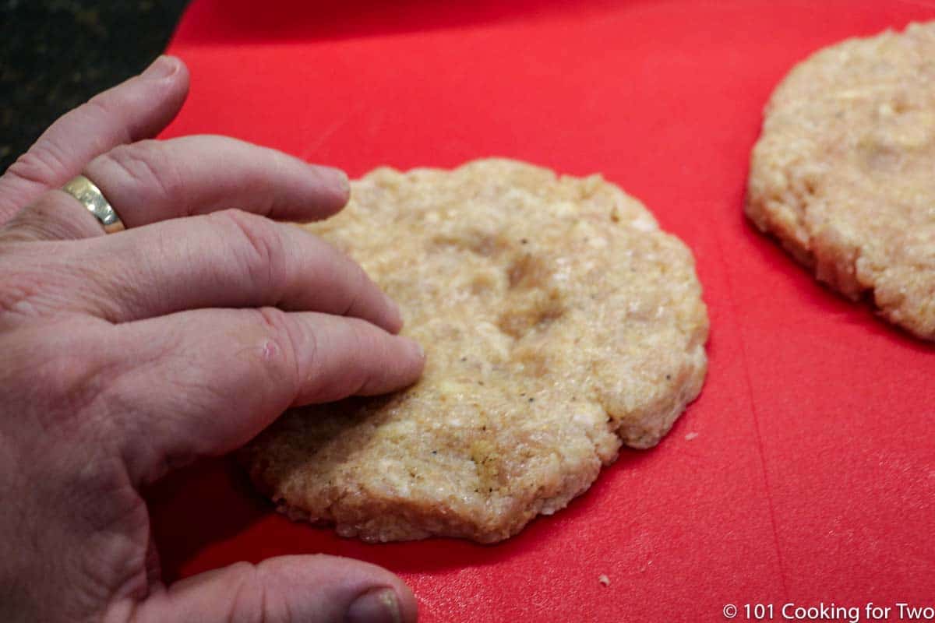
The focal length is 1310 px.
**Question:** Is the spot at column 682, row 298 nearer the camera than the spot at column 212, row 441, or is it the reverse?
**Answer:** The nearer one is the spot at column 212, row 441.

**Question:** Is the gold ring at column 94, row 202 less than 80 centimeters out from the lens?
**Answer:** yes

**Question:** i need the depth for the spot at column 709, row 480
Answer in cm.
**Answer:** 36 centimeters or so.

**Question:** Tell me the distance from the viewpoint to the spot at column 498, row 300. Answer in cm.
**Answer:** The depth is 39 centimeters.

